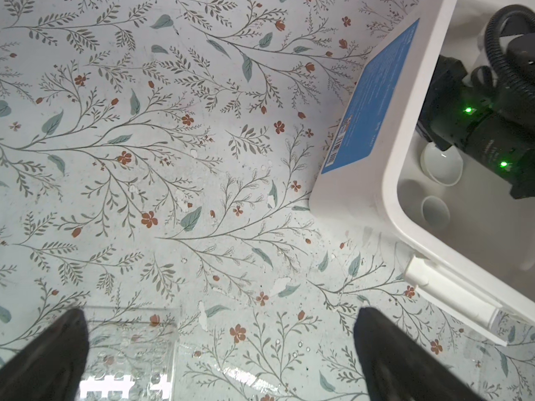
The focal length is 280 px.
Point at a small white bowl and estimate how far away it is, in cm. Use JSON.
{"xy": [443, 165], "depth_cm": 42.4}
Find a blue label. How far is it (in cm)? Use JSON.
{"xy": [361, 124], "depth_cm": 33.5}
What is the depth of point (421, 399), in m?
0.066
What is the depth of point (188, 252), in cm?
34.2
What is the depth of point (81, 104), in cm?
34.9
